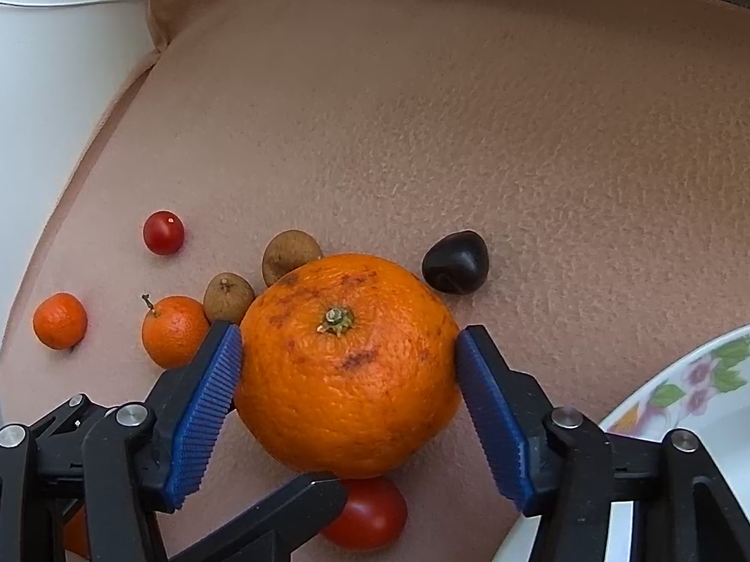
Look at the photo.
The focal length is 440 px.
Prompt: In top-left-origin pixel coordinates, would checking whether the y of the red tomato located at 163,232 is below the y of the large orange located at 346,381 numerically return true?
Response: Yes

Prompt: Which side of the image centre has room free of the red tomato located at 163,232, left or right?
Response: Right

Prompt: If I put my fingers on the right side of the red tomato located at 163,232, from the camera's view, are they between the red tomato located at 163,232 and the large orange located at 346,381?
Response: Yes

